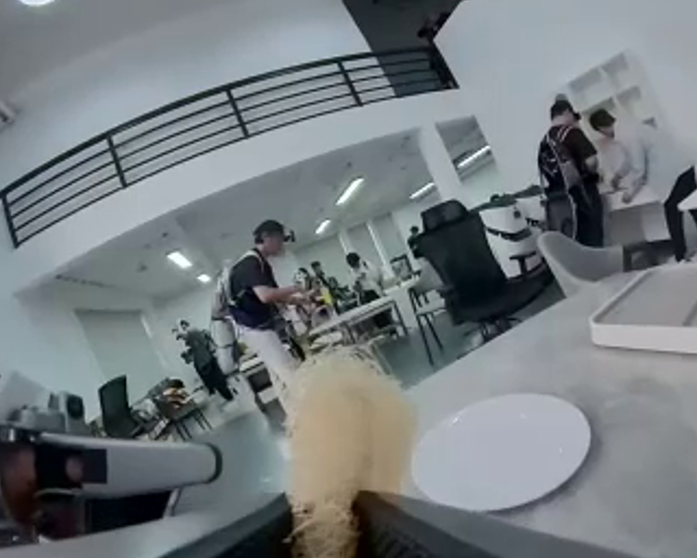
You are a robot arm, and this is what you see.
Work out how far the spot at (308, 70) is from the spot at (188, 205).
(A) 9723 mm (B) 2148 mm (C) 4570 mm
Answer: (B)
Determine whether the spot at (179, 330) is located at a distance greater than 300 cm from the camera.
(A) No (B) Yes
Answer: (B)
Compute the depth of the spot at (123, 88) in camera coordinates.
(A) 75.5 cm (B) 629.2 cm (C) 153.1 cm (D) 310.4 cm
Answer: (D)
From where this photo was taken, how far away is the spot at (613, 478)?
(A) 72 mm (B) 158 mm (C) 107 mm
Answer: (B)
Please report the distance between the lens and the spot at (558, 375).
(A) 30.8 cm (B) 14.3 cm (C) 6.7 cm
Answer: (A)
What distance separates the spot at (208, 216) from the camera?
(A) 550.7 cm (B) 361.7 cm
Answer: (B)
